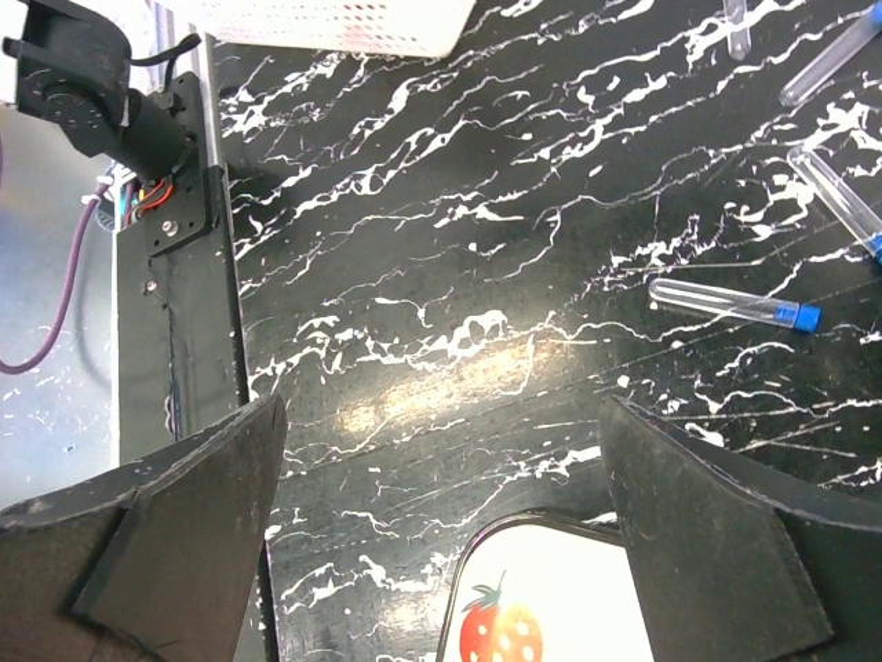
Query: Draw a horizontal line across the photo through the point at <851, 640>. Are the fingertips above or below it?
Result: above
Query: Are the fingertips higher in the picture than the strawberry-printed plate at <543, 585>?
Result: yes
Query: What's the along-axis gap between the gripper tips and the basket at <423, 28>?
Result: 34.3cm
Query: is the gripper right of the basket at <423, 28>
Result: yes
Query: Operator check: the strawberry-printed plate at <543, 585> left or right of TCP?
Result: right
